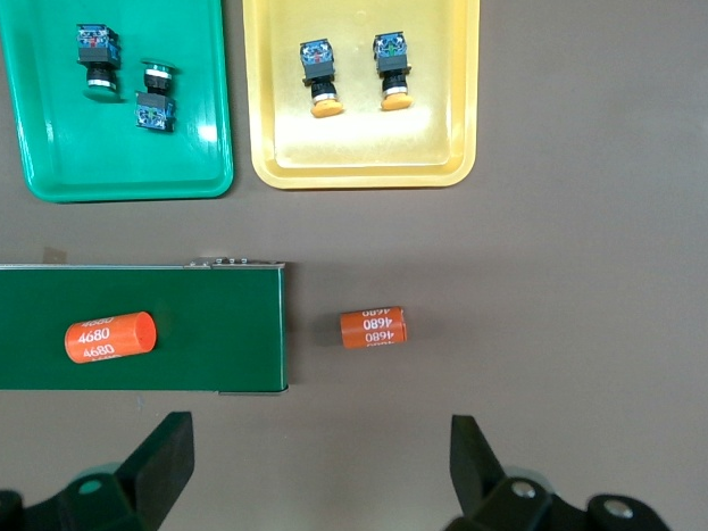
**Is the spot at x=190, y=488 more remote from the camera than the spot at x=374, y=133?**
yes

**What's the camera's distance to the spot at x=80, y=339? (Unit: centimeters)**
48.8 cm

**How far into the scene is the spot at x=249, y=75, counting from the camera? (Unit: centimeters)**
51.3 cm

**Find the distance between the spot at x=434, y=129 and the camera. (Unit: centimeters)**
53.8 cm

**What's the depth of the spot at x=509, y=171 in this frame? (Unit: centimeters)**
54.4 cm

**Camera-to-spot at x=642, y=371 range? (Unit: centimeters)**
59.1 cm

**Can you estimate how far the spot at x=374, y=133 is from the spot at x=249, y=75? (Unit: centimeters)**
16.2 cm

